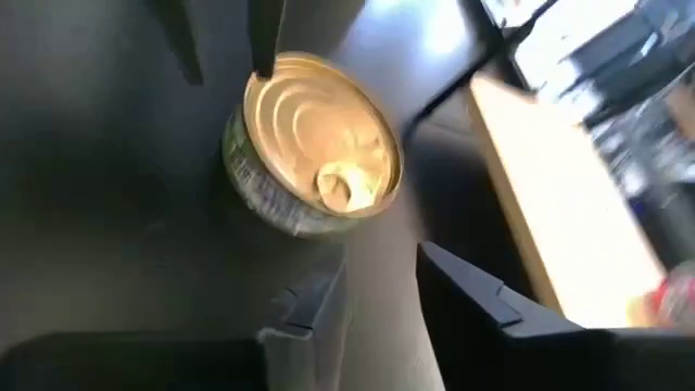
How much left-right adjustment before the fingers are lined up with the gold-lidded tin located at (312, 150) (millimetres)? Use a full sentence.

The side offset from the fingertips to the gold-lidded tin located at (312, 150) works out to 29mm left.

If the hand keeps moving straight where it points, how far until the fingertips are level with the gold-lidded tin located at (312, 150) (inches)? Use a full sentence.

The gripper's remaining advance to be level with the gold-lidded tin located at (312, 150) is 2.2in.

